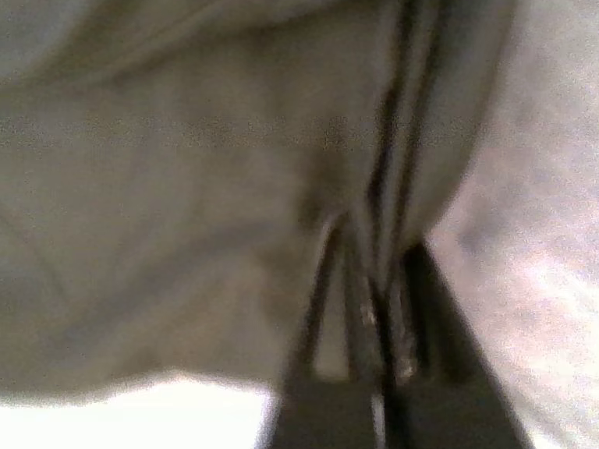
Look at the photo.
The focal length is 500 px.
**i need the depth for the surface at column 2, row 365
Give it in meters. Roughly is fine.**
0.16

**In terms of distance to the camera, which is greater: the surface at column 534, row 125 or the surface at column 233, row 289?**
surface at column 233, row 289

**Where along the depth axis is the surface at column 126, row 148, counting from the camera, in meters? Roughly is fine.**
0.13

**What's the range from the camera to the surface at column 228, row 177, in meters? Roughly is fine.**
0.13

